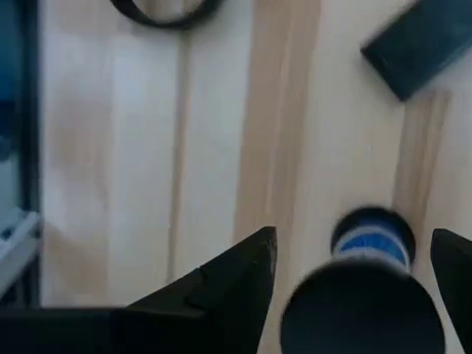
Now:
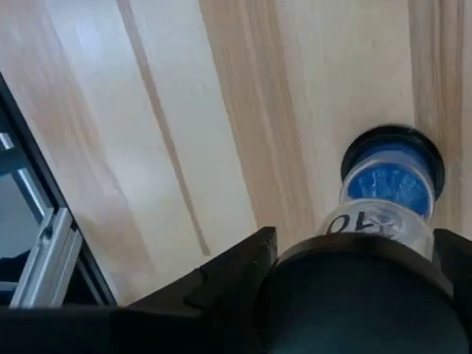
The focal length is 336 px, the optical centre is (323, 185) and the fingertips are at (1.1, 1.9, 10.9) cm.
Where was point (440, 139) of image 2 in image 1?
[411, 224]
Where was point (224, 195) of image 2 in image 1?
[210, 235]
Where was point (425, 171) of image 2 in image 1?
[403, 244]
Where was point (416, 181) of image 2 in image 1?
[397, 250]
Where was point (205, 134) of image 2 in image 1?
[213, 182]
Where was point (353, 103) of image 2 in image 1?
[347, 186]
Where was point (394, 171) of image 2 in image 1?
[381, 240]
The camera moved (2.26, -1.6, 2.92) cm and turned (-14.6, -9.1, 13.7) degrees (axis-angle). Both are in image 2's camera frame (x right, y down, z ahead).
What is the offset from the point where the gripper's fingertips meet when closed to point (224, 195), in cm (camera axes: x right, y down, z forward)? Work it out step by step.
Match in image 1: (210, 235)
Lens distortion: small
Corrected for the turn = (210, 235) rotated by (14.6, 9.1, -13.7) degrees = (272, 167)
Disparity in x = 272 - 224 = 48 px
Pixels from centre = 272 - 323 = -51 px
Depth = (focal length * move right - pixels from centre * move ahead) / disparity = (336 * 2.26 - (-51) * 2.92) / 48 = (759.36 - (-148.92)) / 48 = 908.28 / 48 = 18.9 cm
Right of the camera = (x - centre x) * depth / focal length = (224 - 323) * 18.9 / 336 = -5.6 cm
Down from the camera = (y - centre y) * depth / focal length = (195 - 185) * 18.9 / 336 = 0.6 cm
Offset = (right, down, depth) - fingertips = (-5.6, 0.6, 18.9) - (1.1, 1.9, 10.9) = (-6.7, -1.3, 8.0) cm
Is that point where the fingertips would close? no
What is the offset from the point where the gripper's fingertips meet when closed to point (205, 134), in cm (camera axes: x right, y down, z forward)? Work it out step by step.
Match in image 1: (213, 182)
Lens distortion: small
Corrected for the turn = (213, 182) rotated by (14.6, 9.1, -13.7) degrees = (260, 117)
Disparity in x = 260 - 205 = 55 px
Pixels from centre = 260 - 323 = -63 px
Depth = (focal length * move right - pixels from centre * move ahead) / disparity = (336 * 2.26 - (-63) * 2.92) / 55 = (759.36 - (-183.96)) / 55 = 943.32 / 55 = 17.2 cm
Right of the camera = (x - centre x) * depth / focal length = (205 - 323) * 17.2 / 336 = -6.0 cm
Down from the camera = (y - centre y) * depth / focal length = (134 - 185) * 17.2 / 336 = -2.6 cm
Offset = (right, down, depth) - fingertips = (-6.0, -2.6, 17.2) - (1.1, 1.9, 10.9) = (-7.1, -4.5, 6.3) cm
Is that point where the fingertips would close? no
